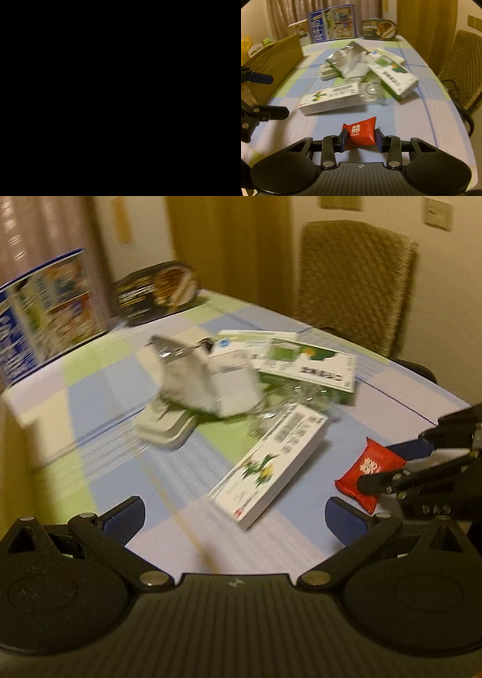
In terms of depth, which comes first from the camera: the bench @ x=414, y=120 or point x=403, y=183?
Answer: point x=403, y=183
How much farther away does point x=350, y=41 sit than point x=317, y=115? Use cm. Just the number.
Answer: 34.3
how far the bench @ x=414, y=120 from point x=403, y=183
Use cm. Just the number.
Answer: 17.1
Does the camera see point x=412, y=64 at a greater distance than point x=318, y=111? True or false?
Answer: true
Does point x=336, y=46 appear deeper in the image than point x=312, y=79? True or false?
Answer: true
